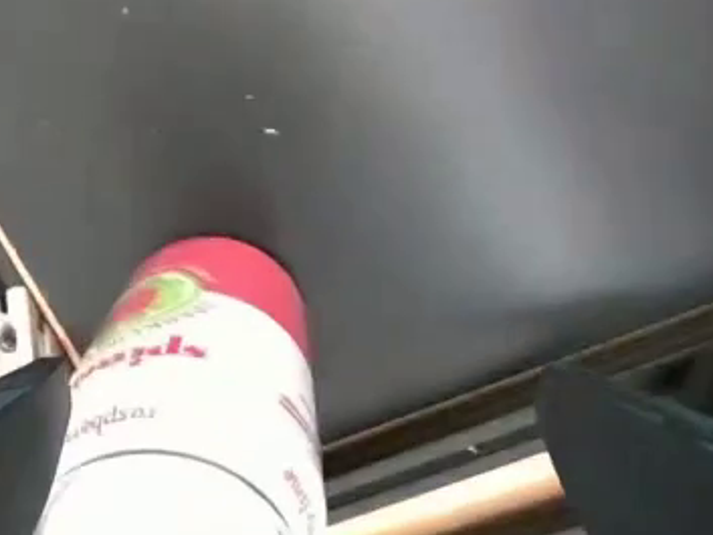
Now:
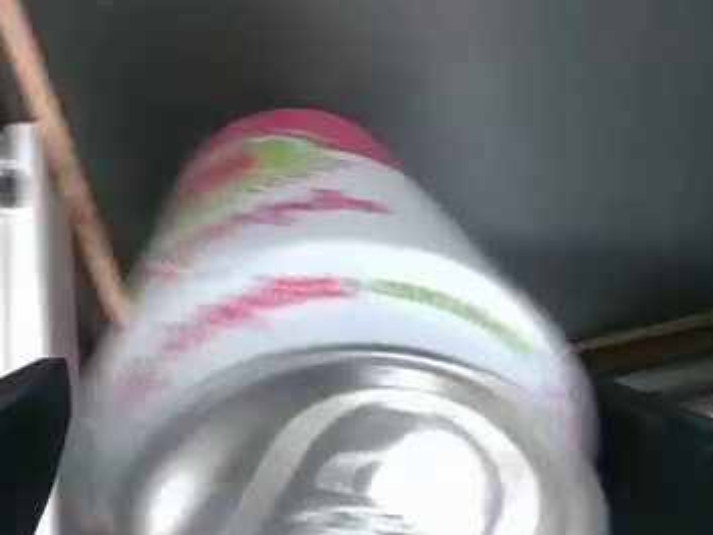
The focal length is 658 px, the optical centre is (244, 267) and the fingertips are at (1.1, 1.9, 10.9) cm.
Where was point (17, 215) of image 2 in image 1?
[12, 357]
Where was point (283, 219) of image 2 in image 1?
[139, 361]
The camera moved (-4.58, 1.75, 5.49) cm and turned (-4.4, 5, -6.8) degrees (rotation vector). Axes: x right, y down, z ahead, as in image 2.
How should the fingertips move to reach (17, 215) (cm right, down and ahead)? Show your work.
In image 1: (12, 357)
Lens distortion: small
Without the rotation = (12, 357) rotated by (4.4, -5, 6.8) degrees = (-59, 276)
Shift in x = -59 − 17 = -76 px
Pixels from centre = -59 − 244 = -303 px
Depth = (focal length × move right − pixels from centre × move ahead) / shift = (658 × (-4.58) − (-303) × 5.49) / (-76) = (-3013.64 − (-1663.47)) / (-76) = -1350.17 / (-76) = 17.8 cm
Right of the camera = (x − centre x) × depth / focal length = (17 − 244) × 17.8 / 658 = -6.1 cm
Down from the camera = (y − centre y) × depth / focal length = (215 − 267) × 17.8 / 658 = -1.4 cm
Offset = (right, down, depth) − fingertips = (-6.1, -1.4, 17.8) − (1.1, 1.9, 10.9) = (-7.2, -3.3, 6.9) cm
Would closing now pinch that exact spot? no
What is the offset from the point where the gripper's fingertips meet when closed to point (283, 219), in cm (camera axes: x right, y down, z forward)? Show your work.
In image 1: (139, 361)
Lens distortion: small
Without the rotation = (139, 361) rotated by (4.4, -5, 6.8) degrees = (73, 295)
Shift in x = 73 − 283 = -210 px
Pixels from centre = 73 − 244 = -171 px
Depth = (focal length × move right − pixels from centre × move ahead) / shift = (658 × (-4.58) − (-171) × 5.49) / (-210) = (-3013.64 − (-938.79)) / (-210) = -2074.85 / (-210) = 9.9 cm
Right of the camera = (x − centre x) × depth / focal length = (283 − 244) × 9.9 / 658 = 0.6 cm
Down from the camera = (y − centre y) × depth / focal length = (219 − 267) × 9.9 / 658 = -0.7 cm
Offset = (right, down, depth) − fingertips = (0.6, -0.7, 9.9) − (1.1, 1.9, 10.9) = (-0.5, -2.6, -1.0) cm
Would closing now pinch that exact spot? no
